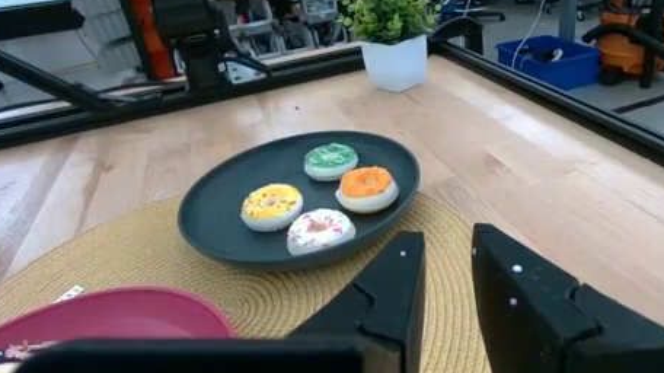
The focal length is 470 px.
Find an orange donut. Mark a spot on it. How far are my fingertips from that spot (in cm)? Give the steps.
Where the fingertips would meet: at (447, 241), depth ~ 10.9 cm
Orange donut: at (366, 181), depth ~ 38.3 cm
Forward = object depth - fingertip depth = 38.3 - 10.9 = 27.4 cm
Right of the fingertips ~ -4.0 cm
Down from the fingertips ~ -0.2 cm
Distance = sqrt(forward**2 + right**2 + down**2) = sqrt(27.4**2 + (-4.0)**2 + (-0.2)**2) = 27.7 cm
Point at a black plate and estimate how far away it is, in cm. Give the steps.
Location: (217, 233)
Opposite edges: (179, 226), (419, 178)
Size in pixels = sqrt((419 - 179)**2 + (226 - 178)**2) = 245 px
Real size ~ 18.8 cm
Depth = focal length * real size / size in pixels = 470 * 18.8 / 245 = 36.1 cm
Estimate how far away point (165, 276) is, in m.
0.339
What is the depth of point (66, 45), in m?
3.363
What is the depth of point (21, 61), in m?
0.571
